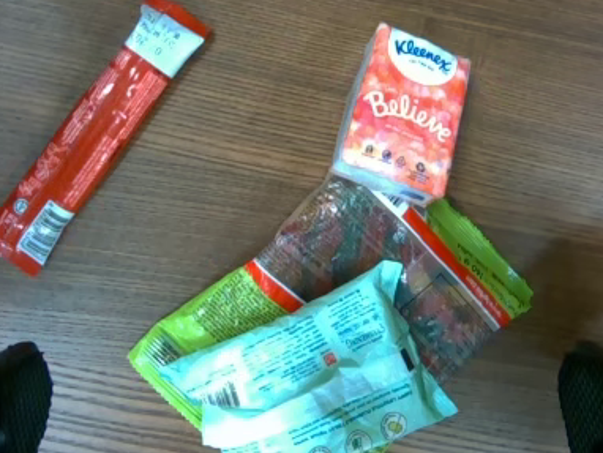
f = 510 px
### Camera view: the red stick packet seen at (19,234) left or right of the gripper?
I'm going with left.

### find the forward offset of the red stick packet seen at (19,234) from the fingertips along the gripper's axis
Use inches.
5.7 inches ahead.

